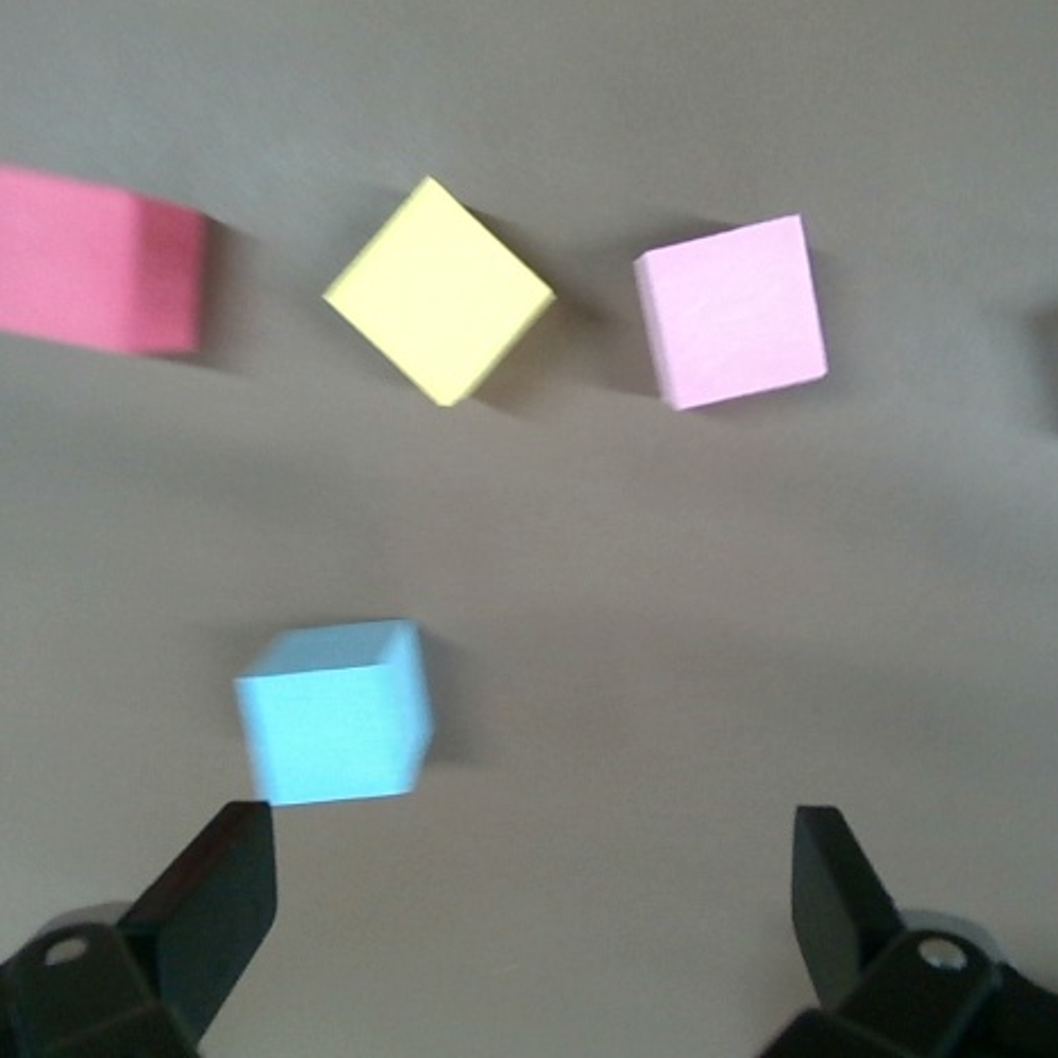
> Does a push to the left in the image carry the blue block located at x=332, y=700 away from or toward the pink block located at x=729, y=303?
away from
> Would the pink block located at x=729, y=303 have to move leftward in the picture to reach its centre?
yes
